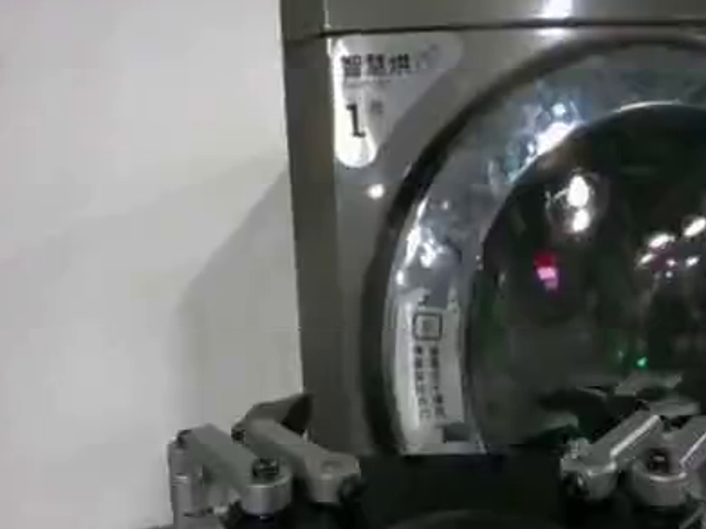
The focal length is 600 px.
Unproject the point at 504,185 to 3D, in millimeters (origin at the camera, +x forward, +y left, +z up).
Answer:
(533, -139, 73)

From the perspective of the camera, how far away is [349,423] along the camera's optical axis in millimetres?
547

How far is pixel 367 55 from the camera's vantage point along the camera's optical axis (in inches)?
21.81

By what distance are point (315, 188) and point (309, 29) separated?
0.150 m

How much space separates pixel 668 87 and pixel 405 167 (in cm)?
27.0

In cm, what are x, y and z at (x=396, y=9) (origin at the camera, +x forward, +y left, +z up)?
(55.4, -4.2, 23.8)

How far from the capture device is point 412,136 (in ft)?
1.808

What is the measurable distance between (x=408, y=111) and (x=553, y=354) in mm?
277

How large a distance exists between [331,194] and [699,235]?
0.382 metres

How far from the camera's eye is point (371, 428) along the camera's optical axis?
53.8cm

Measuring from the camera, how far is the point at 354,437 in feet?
1.788

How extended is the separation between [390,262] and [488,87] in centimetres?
19.0

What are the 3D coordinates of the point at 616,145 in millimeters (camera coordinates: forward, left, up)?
(578, -268, 121)

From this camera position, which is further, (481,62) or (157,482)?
(157,482)

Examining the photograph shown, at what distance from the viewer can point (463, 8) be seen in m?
0.554

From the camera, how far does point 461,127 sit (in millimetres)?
547

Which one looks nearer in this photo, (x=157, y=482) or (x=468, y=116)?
(x=468, y=116)

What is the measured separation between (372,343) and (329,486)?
391 mm

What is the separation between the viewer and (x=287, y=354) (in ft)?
4.016

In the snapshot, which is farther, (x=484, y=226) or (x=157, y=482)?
(x=157, y=482)

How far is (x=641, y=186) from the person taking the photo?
1.935ft
